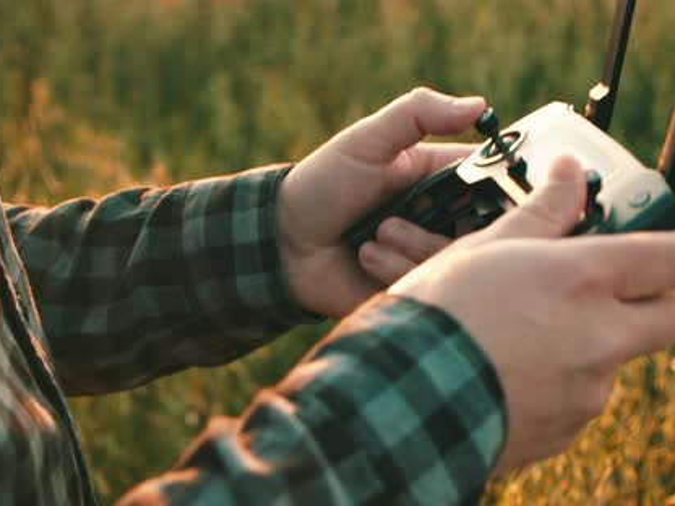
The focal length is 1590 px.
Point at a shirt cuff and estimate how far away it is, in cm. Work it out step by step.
Pixel: (239, 248)
Edges: (224, 177), (252, 317)
Apparent size = √((252 - 224)² + (317 - 177)²) = 143 px
Physical size ≈ 7.1 cm
Distance = focal length · physical size / apparent size = 1590 · 7.1 / 143 = 78.9 cm
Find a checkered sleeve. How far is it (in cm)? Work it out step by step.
Pixel: (154, 278)
Edges: (38, 304), (275, 252)
Apparent size = √((275 - 38)² + (304 - 252)²) = 243 px
Physical size ≈ 12.0 cm
Distance = focal length · physical size / apparent size = 1590 · 12.0 / 243 = 78.5 cm
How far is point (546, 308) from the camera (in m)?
0.597
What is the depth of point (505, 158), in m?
0.722
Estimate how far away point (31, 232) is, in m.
0.780
